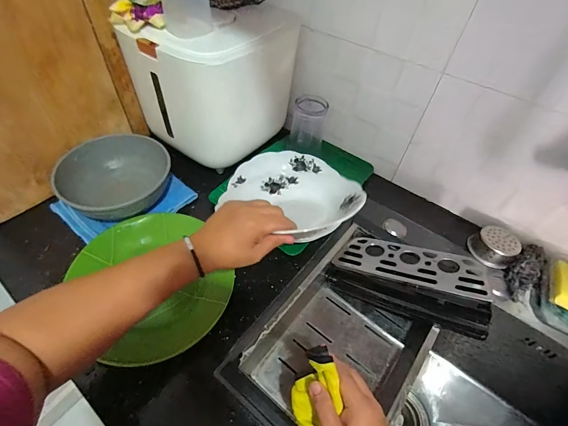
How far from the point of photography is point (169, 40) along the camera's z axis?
479 mm

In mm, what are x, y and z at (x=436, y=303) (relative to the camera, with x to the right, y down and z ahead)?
(244, 146, 515)

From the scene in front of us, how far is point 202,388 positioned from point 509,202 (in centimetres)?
57.3

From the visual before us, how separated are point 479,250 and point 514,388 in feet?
0.82

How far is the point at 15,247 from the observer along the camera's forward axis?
1.672 ft

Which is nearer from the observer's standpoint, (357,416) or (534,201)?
(357,416)

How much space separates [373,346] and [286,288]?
16.1cm

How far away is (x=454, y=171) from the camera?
1.930ft

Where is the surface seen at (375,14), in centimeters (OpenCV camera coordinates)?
(14.5, -31.9, 52.1)

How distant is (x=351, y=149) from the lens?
2.228 feet

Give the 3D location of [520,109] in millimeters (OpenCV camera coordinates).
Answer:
(340, -149, 478)

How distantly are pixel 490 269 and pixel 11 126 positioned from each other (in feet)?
2.69

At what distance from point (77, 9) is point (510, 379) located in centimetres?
95.1

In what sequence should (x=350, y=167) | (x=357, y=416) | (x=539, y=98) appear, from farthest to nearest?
(x=350, y=167), (x=539, y=98), (x=357, y=416)

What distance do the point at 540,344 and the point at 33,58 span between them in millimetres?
887

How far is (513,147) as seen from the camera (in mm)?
510

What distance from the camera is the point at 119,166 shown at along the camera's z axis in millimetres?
602

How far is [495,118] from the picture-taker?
50.4 centimetres

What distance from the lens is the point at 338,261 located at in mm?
533

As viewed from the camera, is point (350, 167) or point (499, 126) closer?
point (499, 126)

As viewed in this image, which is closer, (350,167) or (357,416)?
(357,416)

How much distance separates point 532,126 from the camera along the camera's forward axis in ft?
1.57

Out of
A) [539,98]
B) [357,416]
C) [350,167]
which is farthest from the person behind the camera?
[350,167]
